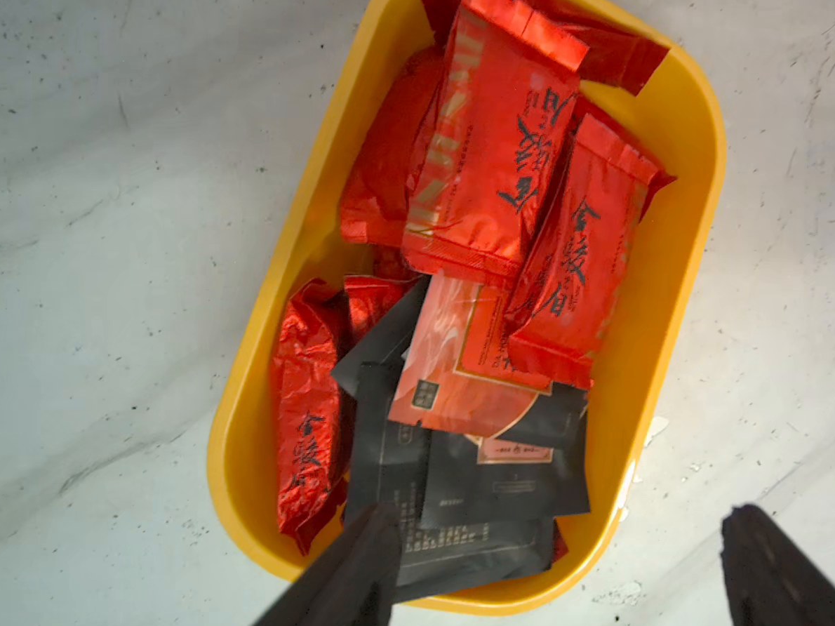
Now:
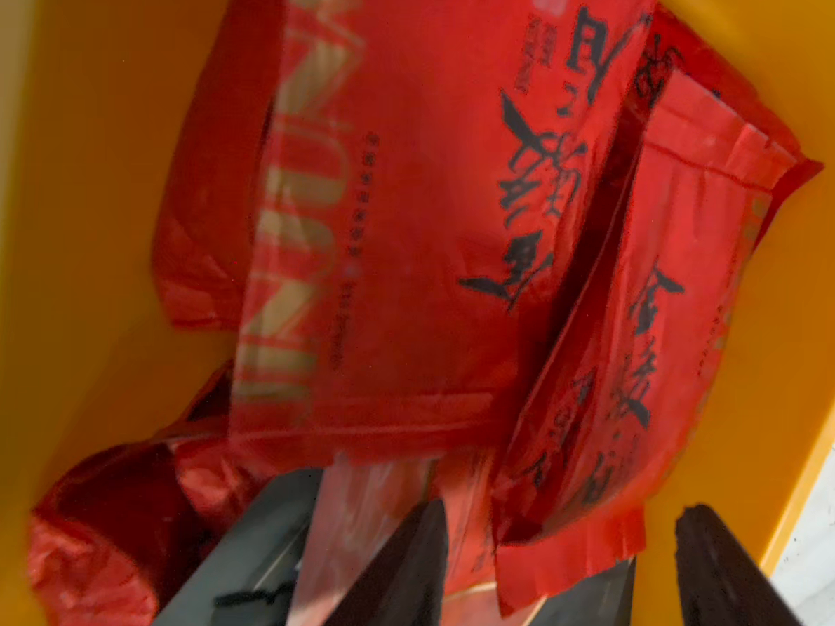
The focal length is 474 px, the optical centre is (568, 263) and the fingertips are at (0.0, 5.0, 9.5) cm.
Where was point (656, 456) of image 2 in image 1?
[590, 307]
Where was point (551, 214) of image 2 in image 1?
[536, 170]
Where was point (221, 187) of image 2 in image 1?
[390, 160]
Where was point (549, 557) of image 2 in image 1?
[536, 347]
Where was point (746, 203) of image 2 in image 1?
[631, 185]
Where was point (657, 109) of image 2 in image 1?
[580, 129]
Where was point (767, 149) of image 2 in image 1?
[639, 160]
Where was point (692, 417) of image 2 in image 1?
[610, 297]
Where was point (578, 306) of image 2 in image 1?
[548, 215]
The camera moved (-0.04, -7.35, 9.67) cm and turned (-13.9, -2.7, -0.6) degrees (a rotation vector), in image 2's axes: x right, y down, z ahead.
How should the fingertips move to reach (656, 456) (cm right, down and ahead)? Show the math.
In image 1: (590, 307)
Lens distortion: small
Corrected for the turn = (590, 307) rotated by (13.9, 2.7, 0.6) degrees = (613, 192)
Shift in y = 192 - 456 = -264 px
Pixels from centre = 192 - 263 = -71 px
Depth = (focal length × move down - pixels from centre × move ahead) / shift = (474 × (-7.35) - (-71) × 9.67) / (-264) = (-3483.9 - (-686.57)) / (-264) = -2797.33 / (-264) = 10.6 cm
Right of the camera ≈ 2.0 cm
Down from the camera ≈ 4.0 cm
Offset = (right, down, depth) - fingertips = (2.0, 4.0, 10.6) - (0.0, 5.0, 9.5) = (2.0, -1.0, 1.1) cm
Between the fingers? maybe
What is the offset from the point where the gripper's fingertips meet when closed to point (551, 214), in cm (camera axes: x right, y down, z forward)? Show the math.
In image 1: (536, 170)
Lens distortion: small
Corrected for the turn = (536, 170) rotated by (13.9, 2.7, 0.6) degrees = (558, 42)
Shift in y = 42 - 214 = -172 px
Pixels from centre = 42 - 263 = -221 px
Depth = (focal length × move down - pixels from centre × move ahead) / shift = (474 × (-7.35) - (-221) × 9.67) / (-172) = (-3483.9 - (-2137.07)) / (-172) = -1346.83 / (-172) = 7.8 cm
Right of the camera = (x - centre x) × depth / focal length = (551 - 568) × 7.8 / 474 = -0.3 cm
Down from the camera = (y - centre y) × depth / focal length = (214 - 263) × 7.8 / 474 = -0.8 cm
Offset = (right, down, depth) - fingertips = (-0.3, -0.8, 7.8) - (0.0, 5.0, 9.5) = (-0.3, -5.8, -1.7) cm
Between the fingers? no
